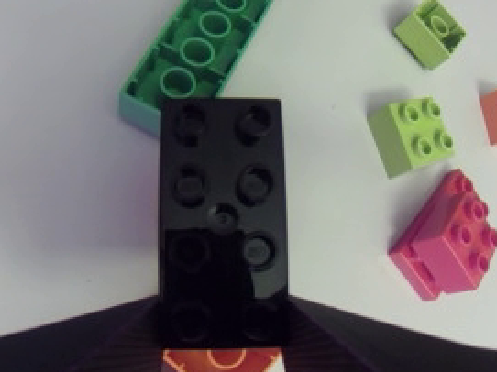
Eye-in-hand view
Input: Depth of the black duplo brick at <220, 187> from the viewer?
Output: 106 mm
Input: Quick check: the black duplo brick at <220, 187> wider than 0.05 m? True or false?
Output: false
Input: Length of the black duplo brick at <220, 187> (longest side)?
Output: 65 mm
